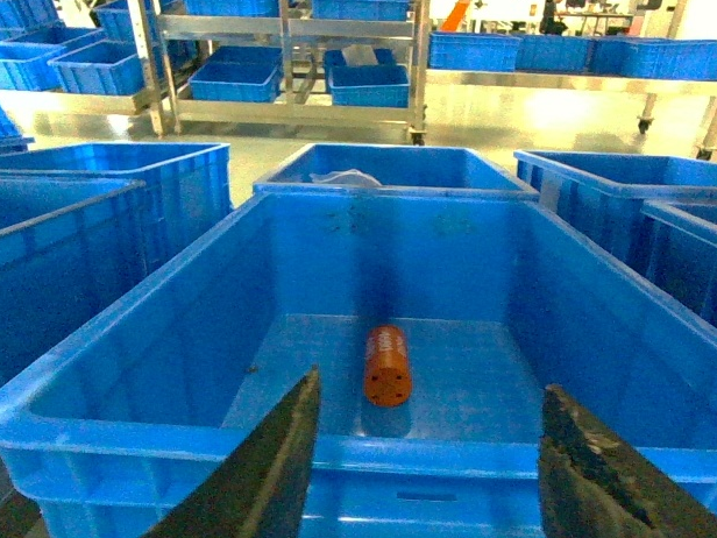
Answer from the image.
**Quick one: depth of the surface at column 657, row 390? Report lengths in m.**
0.268 meters

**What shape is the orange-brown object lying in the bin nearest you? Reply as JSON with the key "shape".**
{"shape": "cylinder"}

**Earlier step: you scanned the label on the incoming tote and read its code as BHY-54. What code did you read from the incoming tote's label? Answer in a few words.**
BHY-54

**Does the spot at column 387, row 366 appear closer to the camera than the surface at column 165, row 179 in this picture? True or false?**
true

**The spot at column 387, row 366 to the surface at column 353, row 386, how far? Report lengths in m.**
0.063 meters

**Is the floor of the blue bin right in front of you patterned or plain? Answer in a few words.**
Plain, with no pattern

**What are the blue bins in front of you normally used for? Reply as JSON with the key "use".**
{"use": "holding and storing items"}

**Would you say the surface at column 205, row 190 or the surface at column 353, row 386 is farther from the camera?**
the surface at column 205, row 190

